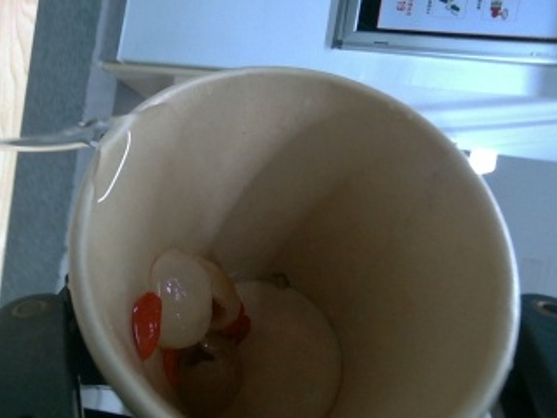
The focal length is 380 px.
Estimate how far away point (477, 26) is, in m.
1.22
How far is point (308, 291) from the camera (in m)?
0.15
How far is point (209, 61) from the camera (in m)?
1.46
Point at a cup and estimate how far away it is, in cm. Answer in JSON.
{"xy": [354, 199], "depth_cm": 10.7}
